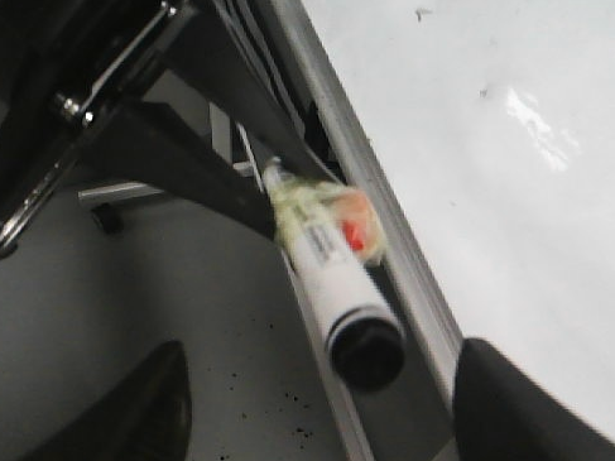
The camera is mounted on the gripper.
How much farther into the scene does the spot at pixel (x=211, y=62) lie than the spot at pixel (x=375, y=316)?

4.5 cm

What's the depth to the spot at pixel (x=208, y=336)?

121.8 cm

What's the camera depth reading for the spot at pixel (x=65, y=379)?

116.9 cm

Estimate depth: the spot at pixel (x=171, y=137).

18.1 cm

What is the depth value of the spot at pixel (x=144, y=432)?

8.5 cm

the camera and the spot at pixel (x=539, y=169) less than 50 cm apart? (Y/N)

Y

